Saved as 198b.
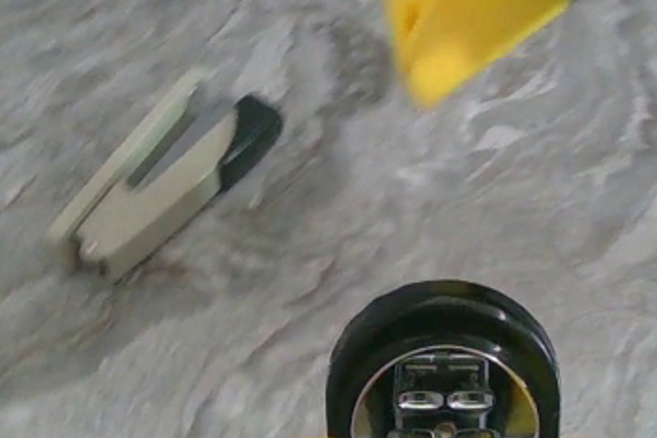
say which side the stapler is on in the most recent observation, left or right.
left
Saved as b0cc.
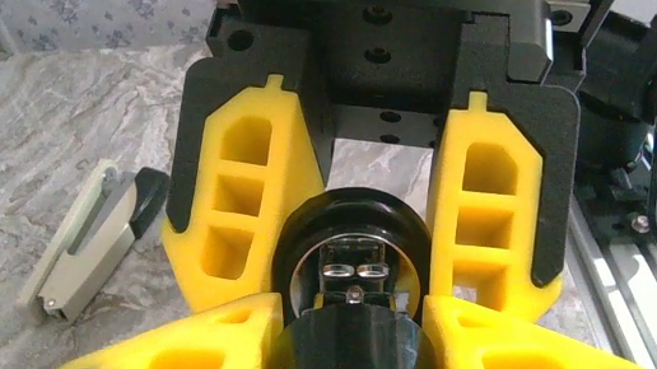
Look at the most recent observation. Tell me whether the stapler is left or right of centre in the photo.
left
